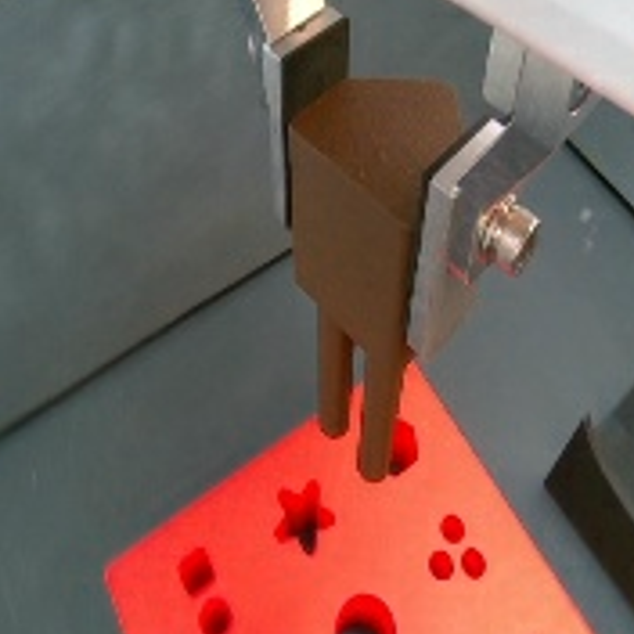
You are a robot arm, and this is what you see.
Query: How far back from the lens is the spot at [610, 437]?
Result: The spot at [610, 437] sits about 0.427m away.
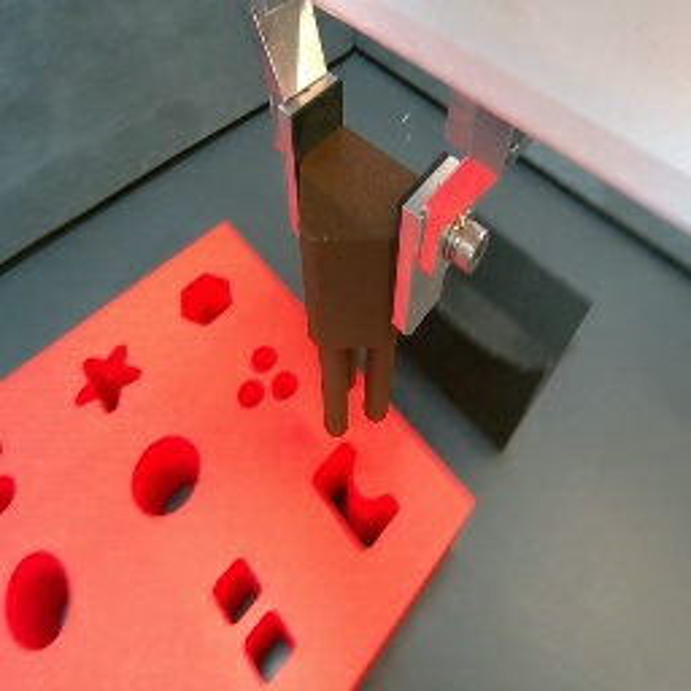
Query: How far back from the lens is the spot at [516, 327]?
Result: The spot at [516, 327] sits about 0.332m away.
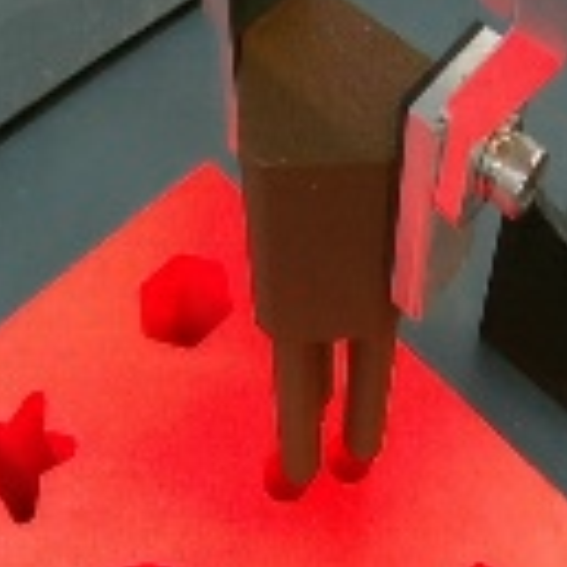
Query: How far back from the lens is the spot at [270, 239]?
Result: The spot at [270, 239] sits about 0.131m away.
